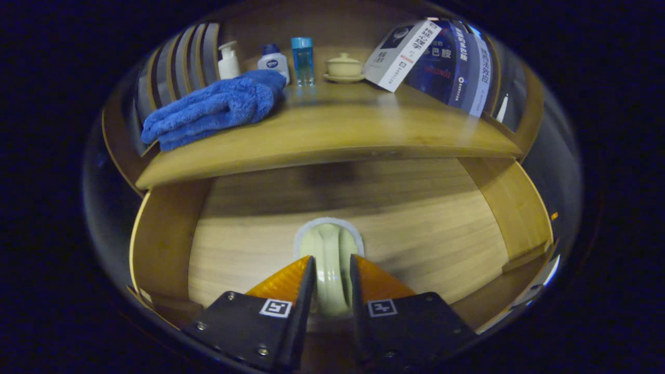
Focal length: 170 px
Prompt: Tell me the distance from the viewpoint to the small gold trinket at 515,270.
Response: Not visible

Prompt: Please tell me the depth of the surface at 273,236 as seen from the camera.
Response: 0.190 meters

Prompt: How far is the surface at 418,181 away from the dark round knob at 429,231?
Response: Not visible

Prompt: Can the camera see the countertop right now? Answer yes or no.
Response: Yes

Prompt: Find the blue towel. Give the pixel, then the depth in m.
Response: 218,106, 0.103 meters

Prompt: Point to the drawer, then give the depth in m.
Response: 426,228, 0.191 meters

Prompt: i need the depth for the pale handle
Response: 0.126 meters

